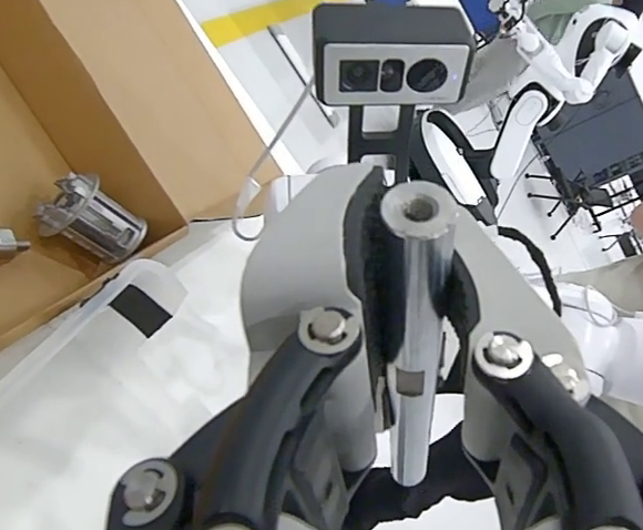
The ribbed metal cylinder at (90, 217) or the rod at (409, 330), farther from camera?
The more distant is the ribbed metal cylinder.
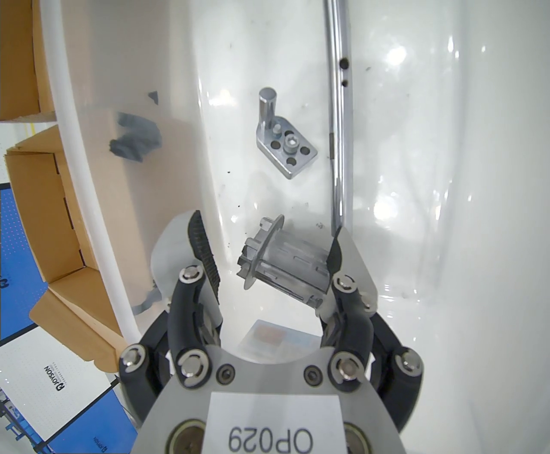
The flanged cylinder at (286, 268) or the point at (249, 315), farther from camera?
The more distant is the point at (249, 315).
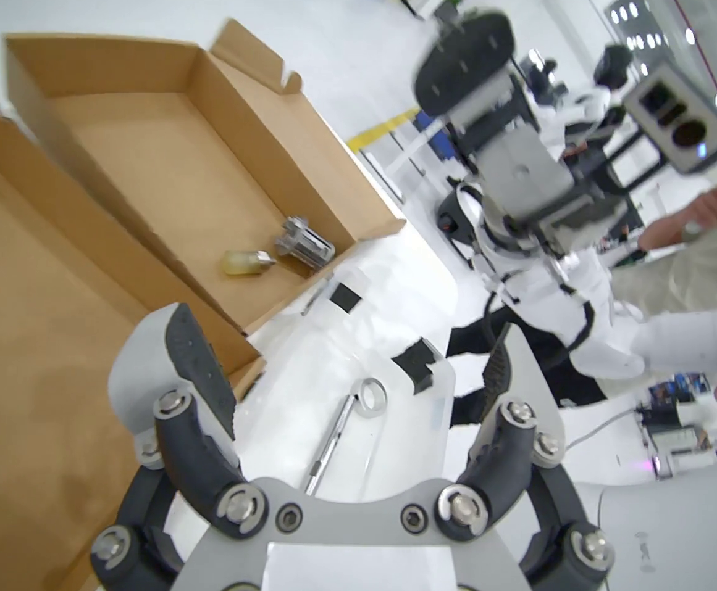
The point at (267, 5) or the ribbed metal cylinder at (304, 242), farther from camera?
The more distant is the point at (267, 5).
